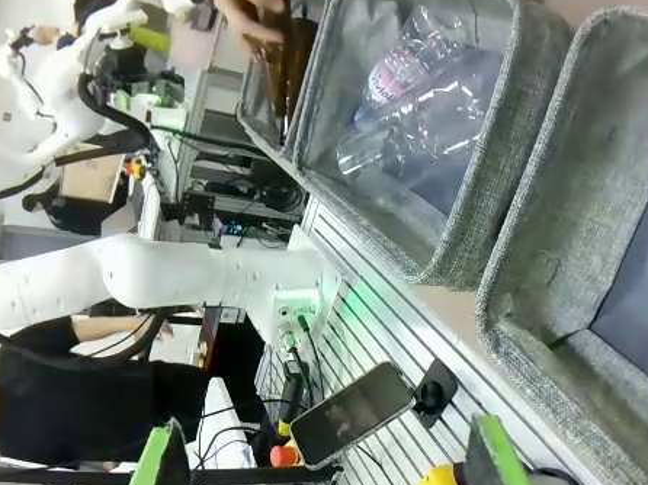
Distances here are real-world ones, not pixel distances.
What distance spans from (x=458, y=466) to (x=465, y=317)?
0.820ft

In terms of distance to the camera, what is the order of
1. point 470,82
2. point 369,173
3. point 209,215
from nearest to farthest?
point 470,82 → point 369,173 → point 209,215

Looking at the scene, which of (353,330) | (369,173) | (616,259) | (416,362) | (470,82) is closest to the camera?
(616,259)

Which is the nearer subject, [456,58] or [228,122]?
[456,58]

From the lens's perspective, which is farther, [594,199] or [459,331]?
[459,331]

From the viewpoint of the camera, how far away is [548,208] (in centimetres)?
31.6

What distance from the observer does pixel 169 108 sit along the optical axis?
229.1cm

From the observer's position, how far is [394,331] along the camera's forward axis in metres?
0.767

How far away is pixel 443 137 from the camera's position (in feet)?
1.578

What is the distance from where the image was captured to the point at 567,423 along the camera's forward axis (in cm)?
25.2

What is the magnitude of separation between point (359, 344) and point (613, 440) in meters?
0.623

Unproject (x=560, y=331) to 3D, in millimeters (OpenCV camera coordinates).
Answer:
(163, 59, 334)

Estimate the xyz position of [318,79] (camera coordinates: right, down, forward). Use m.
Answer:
(-0.005, -0.185, 0.575)

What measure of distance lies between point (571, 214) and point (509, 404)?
12.13 inches

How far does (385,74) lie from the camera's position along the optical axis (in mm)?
520

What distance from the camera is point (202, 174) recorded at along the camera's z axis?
2466mm

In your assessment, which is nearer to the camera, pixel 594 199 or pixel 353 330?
pixel 594 199

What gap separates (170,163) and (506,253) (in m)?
2.164

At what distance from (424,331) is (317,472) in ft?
0.823

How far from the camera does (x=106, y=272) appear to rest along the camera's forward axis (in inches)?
30.94

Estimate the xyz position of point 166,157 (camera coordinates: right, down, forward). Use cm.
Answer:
(-71.2, -39.5, 229.9)

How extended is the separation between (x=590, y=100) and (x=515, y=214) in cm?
8.8

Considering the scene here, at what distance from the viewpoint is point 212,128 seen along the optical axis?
93.64 inches
